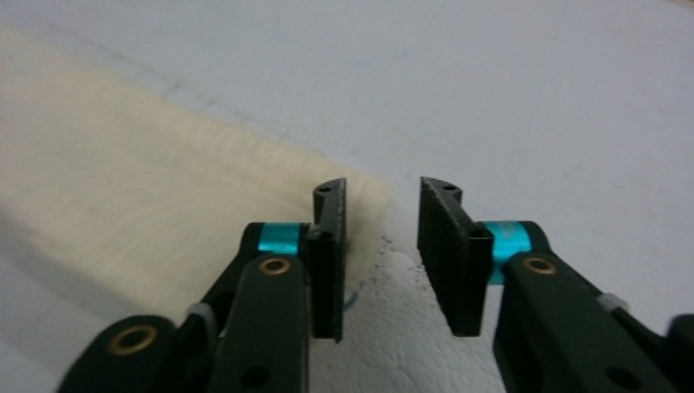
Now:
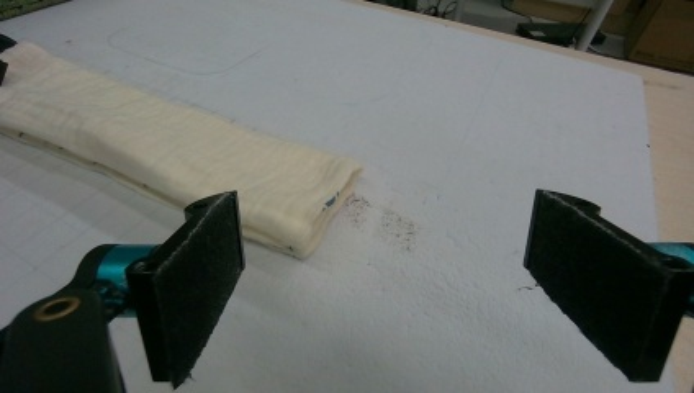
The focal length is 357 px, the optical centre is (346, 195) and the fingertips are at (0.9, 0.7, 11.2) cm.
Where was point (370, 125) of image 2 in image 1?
[391, 100]
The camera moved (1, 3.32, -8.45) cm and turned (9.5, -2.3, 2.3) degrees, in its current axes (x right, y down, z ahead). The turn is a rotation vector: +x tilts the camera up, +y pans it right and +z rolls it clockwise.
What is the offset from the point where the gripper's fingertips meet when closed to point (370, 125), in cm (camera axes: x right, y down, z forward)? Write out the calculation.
In image 1: (391, 100)
Lens distortion: small
Without the rotation = (391, 100) rotated by (-9.5, 2.3, -2.3) degrees = (402, 159)
Disparity in y = 159 − 125 = 34 px
Pixels from centre = 159 − 195 = -36 px
Depth = (focal length × move down − pixels from centre × move ahead) / disparity = (357 × 3.32 − (-36) × (-8.45)) / 34 = (1185.24 − 304.2) / 34 = 881.04 / 34 = 25.9 cm
Right of the camera = (x − centre x) × depth / focal length = (370 − 346) × 25.9 / 357 = 1.7 cm
Down from the camera = (y − centre y) × depth / focal length = (125 − 195) × 25.9 / 357 = -5.1 cm
Offset = (right, down, depth) − fingertips = (1.7, -5.1, 25.9) − (0.9, 0.7, 11.2) = (0.8, -5.8, 14.7) cm
Between the fingers? no
